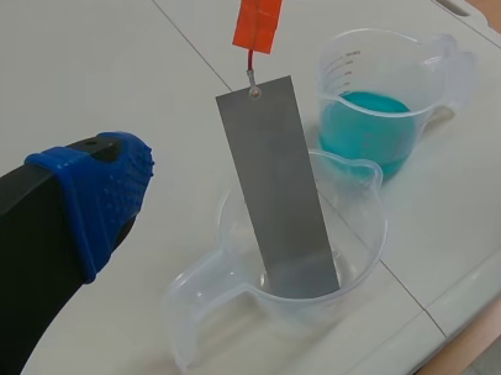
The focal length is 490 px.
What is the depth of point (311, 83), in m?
0.449
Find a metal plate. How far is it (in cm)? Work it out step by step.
Pixel: (264, 131)
Edge pixels: (246, 202), (313, 183)
Span in pixels = sqrt((313 - 246)**2 + (202 - 183)**2) = 70 px
Real span ~ 4.3 cm
Depth = focal length * real span / span in pixels = 490 * 4.3 / 70 = 30.1 cm
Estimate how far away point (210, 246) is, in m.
0.345
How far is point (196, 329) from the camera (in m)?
0.307
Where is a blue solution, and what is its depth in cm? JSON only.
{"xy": [352, 133], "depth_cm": 35.2}
